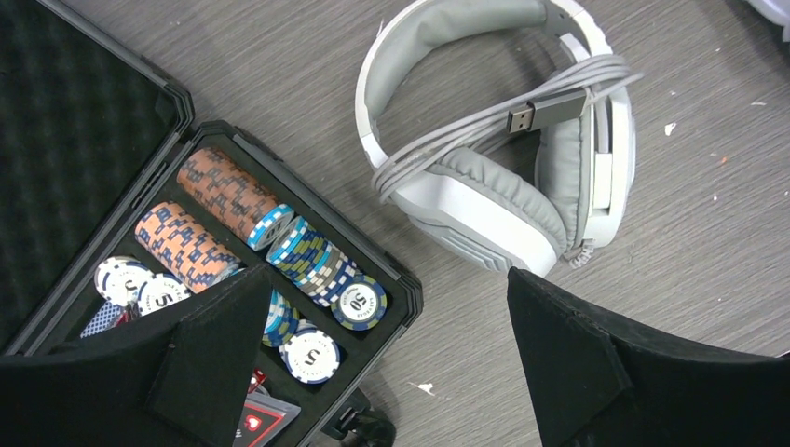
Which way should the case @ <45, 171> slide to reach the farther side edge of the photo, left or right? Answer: Right.
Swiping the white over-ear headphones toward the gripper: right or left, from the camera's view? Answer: Left.
